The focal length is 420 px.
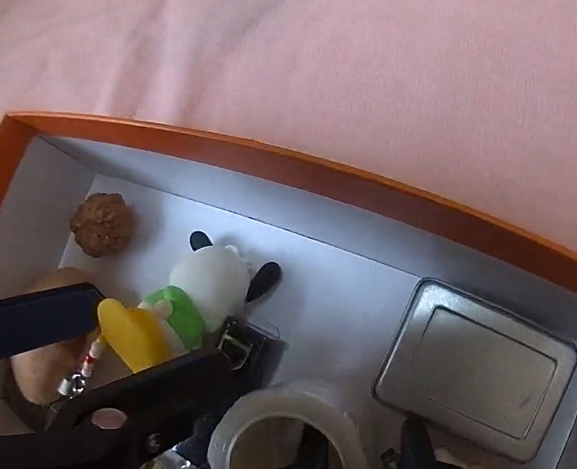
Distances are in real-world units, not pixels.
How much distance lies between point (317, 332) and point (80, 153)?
116 millimetres

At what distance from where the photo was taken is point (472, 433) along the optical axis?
3.88 inches

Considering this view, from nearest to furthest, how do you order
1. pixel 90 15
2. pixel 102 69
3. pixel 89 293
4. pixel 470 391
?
pixel 470 391, pixel 89 293, pixel 102 69, pixel 90 15

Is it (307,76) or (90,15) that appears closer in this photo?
(307,76)

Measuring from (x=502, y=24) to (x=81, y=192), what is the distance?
7.49 inches

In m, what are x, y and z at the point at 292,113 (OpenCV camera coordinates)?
(0.000, -0.046, 0.156)

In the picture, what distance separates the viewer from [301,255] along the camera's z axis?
0.133m

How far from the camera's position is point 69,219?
0.169m

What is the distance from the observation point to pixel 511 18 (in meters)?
0.143

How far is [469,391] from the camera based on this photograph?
0.103 m

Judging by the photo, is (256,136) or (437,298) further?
(256,136)

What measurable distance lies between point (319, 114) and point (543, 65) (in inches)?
3.50

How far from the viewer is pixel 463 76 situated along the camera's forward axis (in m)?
0.140

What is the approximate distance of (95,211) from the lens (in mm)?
141

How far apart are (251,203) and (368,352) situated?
56 mm

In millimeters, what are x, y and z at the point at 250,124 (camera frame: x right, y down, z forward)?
(-15, -43, 160)

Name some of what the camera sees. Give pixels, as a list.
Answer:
- tape roll (288,394)

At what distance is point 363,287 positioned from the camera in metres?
0.124
